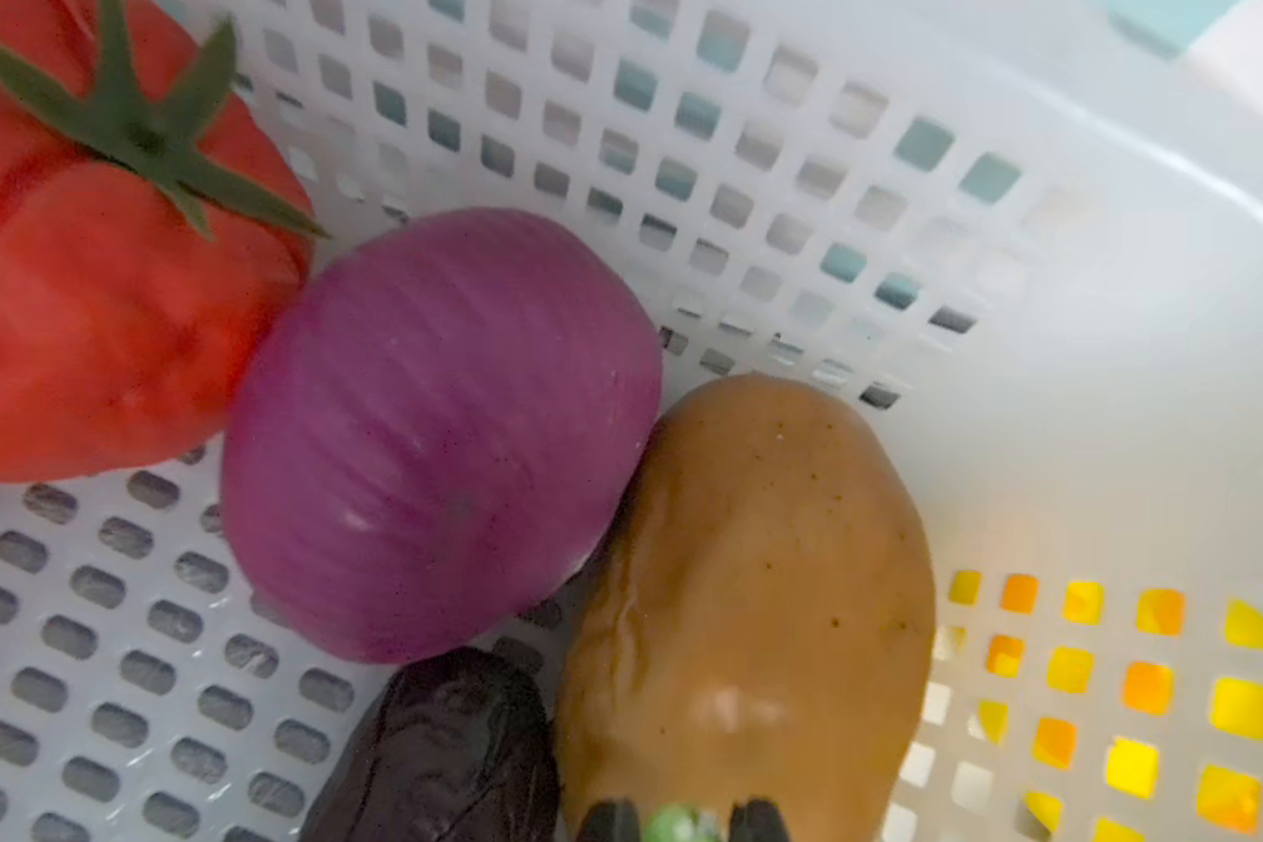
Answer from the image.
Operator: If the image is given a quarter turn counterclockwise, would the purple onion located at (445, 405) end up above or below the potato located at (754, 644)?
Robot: below
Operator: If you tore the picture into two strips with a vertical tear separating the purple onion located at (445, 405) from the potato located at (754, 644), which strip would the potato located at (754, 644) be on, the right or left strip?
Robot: right
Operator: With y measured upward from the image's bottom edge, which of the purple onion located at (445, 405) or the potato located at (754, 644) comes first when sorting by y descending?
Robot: the purple onion
